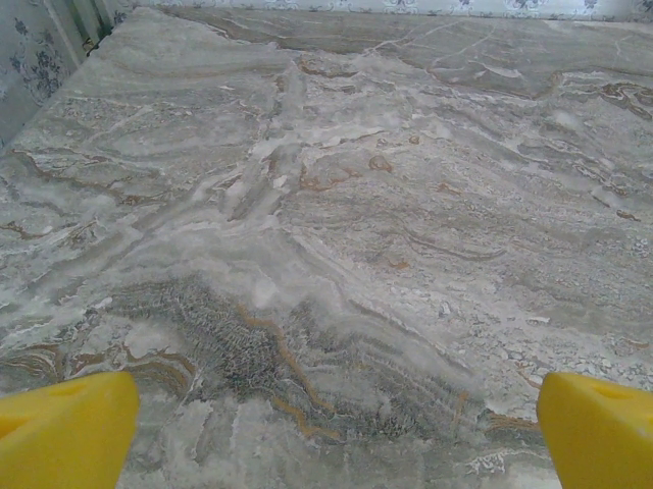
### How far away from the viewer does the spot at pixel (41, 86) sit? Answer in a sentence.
It's roughly 36.2 centimeters from the lens.

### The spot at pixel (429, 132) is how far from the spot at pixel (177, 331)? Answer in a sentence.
They're about 19.5 centimeters apart.

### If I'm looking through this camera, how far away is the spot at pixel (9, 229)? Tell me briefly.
Close to 21.0 centimeters.

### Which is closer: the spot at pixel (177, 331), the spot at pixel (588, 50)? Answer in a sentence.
Pretty sure it's the spot at pixel (177, 331).

